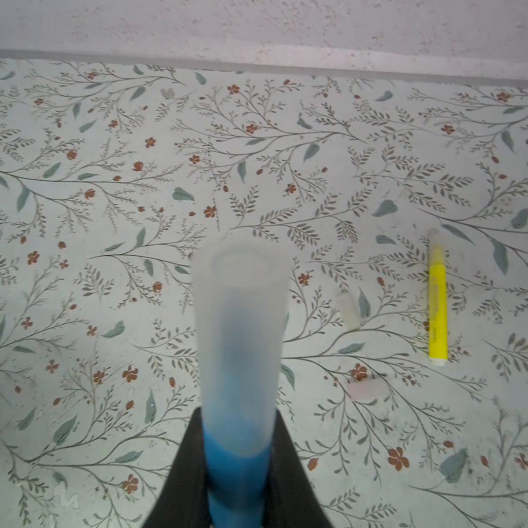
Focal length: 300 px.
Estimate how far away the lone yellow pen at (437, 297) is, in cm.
31.2
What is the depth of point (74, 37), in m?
0.506
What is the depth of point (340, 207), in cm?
36.6
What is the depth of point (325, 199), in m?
0.372
